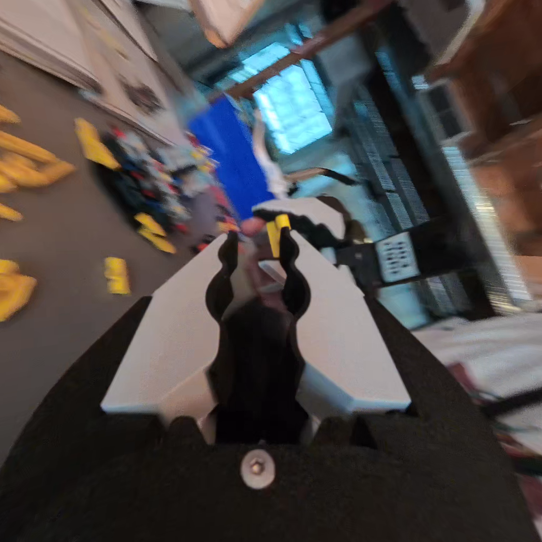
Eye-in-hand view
farther from camera: the spot at pixel column 45, row 10 or the spot at pixel column 510, row 275?
1) the spot at pixel column 510, row 275 2) the spot at pixel column 45, row 10

1) the spot at pixel column 510, row 275

Estimate the extra distance from the camera to the spot at pixel column 81, row 106 compared with the spot at pixel column 9, row 118.
1) 183 mm 2) 84 mm

2) 84 mm

From this vantage point, how far off is the spot at pixel column 34, row 389?
1) 455 mm 2) 233 mm 3) 889 mm 4) 119 mm

4) 119 mm

From where the camera is, is the spot at pixel column 299, row 54 the more distant one compared to the spot at pixel column 139, row 166?
1) Yes 2) No

1) Yes

Distance, the spot at pixel column 9, row 118 to the spot at pixel column 81, row 106?
1) 101 mm 2) 22 mm 3) 47 mm

1) 101 mm

